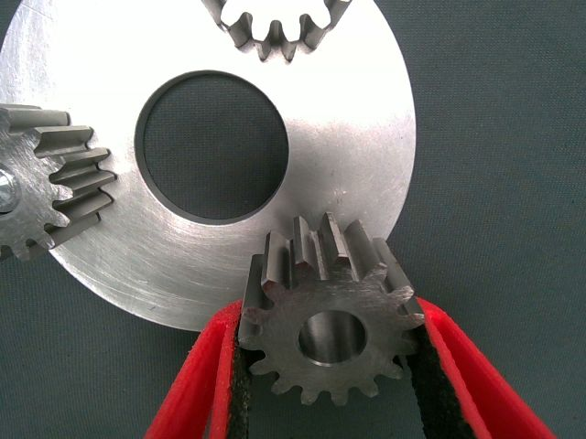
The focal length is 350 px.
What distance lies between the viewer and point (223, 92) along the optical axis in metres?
0.115

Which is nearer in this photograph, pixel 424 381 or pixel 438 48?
pixel 424 381

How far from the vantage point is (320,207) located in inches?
4.79

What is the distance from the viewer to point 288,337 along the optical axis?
7.8 cm

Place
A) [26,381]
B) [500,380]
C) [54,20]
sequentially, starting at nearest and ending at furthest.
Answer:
[500,380], [54,20], [26,381]

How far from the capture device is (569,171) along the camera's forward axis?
0.131 m

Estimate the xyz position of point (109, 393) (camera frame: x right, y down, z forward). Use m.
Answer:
(-0.078, 0.071, 0.147)

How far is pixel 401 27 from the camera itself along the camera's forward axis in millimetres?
113

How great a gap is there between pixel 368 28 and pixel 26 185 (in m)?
0.105

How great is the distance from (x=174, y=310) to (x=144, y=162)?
0.178ft

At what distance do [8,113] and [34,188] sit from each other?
18 millimetres

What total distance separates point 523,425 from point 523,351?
11.3 cm

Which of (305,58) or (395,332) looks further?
(305,58)

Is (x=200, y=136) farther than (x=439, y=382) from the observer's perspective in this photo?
Yes

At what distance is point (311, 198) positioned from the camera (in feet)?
0.395

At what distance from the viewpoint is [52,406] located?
5.80 inches

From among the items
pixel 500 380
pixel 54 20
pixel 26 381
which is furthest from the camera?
pixel 26 381

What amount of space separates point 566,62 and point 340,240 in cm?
11.0

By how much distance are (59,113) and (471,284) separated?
0.516 ft

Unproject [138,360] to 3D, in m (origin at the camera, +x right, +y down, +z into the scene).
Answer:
(-0.064, 0.055, 0.143)

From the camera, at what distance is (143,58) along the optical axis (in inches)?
4.16

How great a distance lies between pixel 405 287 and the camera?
7.4cm

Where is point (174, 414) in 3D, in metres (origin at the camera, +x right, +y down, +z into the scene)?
(-0.022, 0.034, 0.063)
